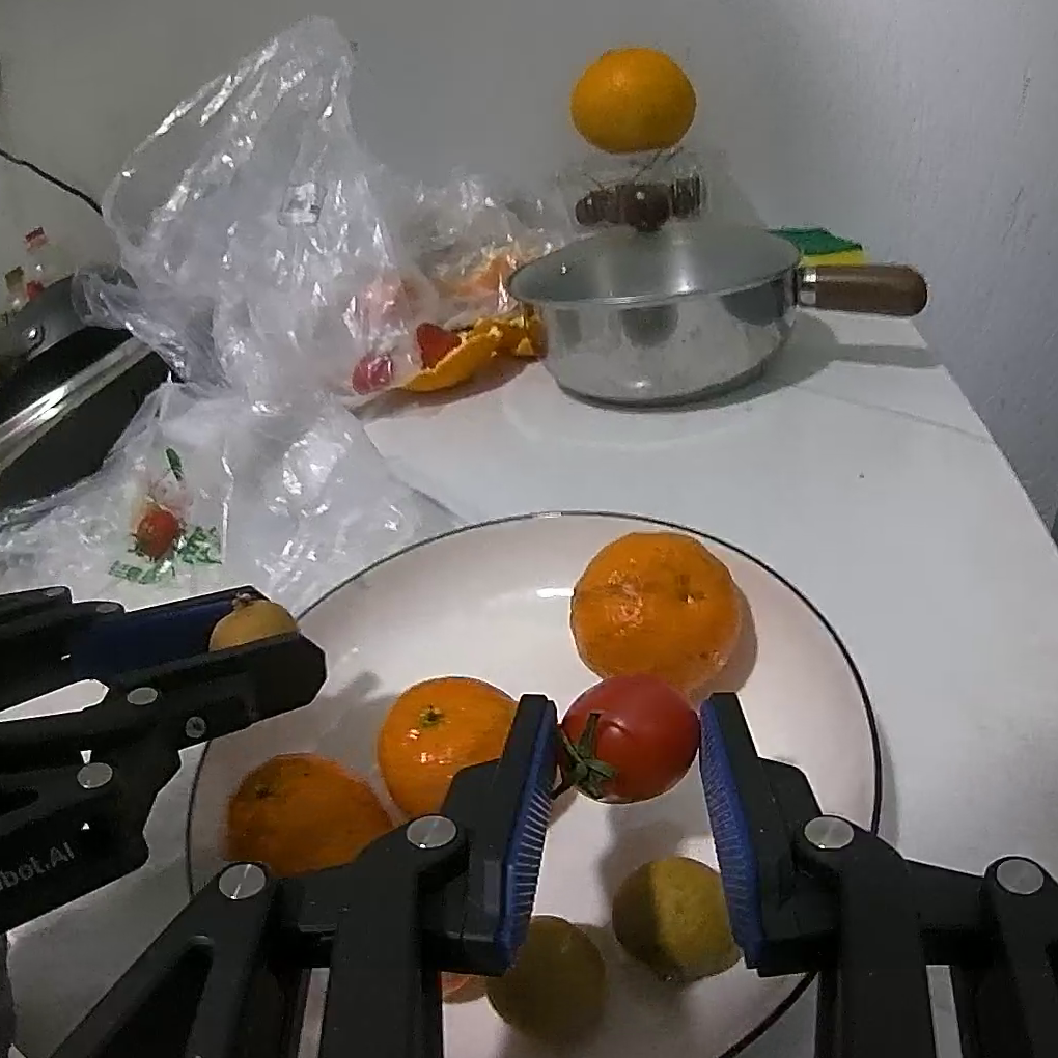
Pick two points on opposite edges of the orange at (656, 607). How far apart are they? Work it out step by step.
Real size ≈ 4.3 cm
Opposite edges: (574, 591), (739, 625)
Apparent size = √((739 - 574)² + (625 - 591)²) = 168 px
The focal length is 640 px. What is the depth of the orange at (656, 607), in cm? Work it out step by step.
Distance from the camera = focal length · real size / apparent size = 640 · 4.3 / 168 = 16.4 cm
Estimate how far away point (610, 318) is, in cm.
29.1
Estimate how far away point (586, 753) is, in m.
0.11
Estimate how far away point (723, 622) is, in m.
0.16
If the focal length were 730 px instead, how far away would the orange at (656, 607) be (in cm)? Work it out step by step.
Distance from the camera = focal length · real size / apparent size = 730 · 4.3 / 168 = 18.7 cm
